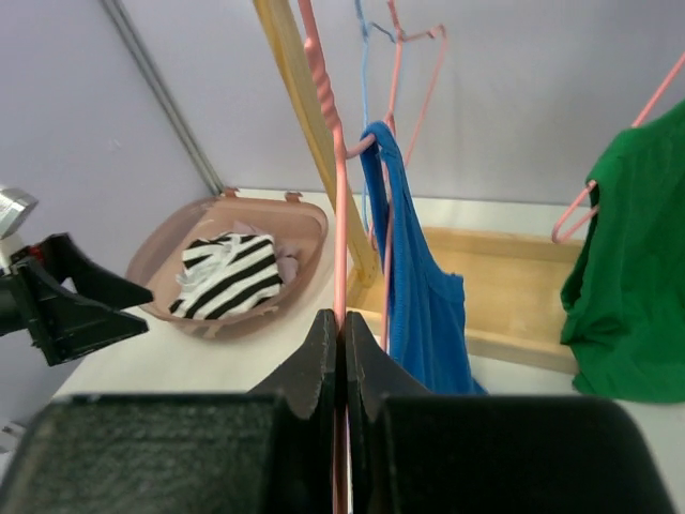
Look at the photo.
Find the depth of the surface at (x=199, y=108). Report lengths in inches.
40.4 inches
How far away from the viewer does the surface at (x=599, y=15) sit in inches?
23.5 inches
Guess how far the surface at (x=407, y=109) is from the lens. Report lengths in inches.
32.5 inches
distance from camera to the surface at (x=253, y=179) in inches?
45.7 inches
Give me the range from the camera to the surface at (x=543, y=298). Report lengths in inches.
28.1 inches
